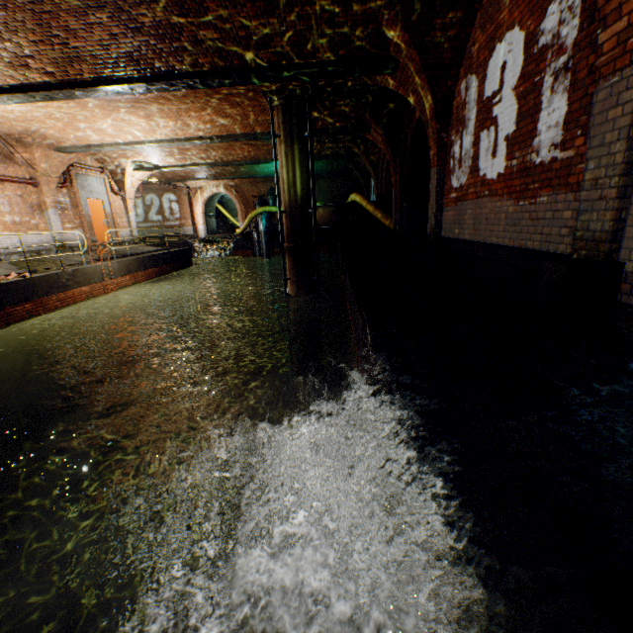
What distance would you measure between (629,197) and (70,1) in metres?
8.08

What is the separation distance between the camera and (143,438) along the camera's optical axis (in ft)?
33.4

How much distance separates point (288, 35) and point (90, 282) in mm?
10971

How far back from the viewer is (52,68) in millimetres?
6602

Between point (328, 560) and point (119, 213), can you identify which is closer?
point (328, 560)

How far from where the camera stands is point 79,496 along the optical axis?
808 centimetres

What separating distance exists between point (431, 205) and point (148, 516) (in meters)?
10.2

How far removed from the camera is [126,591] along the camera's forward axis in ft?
19.6

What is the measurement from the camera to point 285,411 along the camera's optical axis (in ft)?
36.1

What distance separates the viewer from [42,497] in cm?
793

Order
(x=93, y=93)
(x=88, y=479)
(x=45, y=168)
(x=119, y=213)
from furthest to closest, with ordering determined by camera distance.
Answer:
(x=119, y=213), (x=45, y=168), (x=88, y=479), (x=93, y=93)

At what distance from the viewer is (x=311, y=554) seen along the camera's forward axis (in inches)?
234

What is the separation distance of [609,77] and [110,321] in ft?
50.8

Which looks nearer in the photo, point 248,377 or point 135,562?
point 135,562

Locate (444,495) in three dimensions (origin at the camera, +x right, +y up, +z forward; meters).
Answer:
(0.78, -1.08, 1.92)

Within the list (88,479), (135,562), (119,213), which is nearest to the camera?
(135,562)

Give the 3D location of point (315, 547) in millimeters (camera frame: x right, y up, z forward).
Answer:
(-28, -4424, 6062)

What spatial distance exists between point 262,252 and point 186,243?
7.30m

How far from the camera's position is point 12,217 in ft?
37.9

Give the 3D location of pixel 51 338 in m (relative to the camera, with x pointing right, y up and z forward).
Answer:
(-8.76, -0.74, 10.48)

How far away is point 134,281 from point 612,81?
54.1ft

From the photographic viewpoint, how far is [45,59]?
6.35m
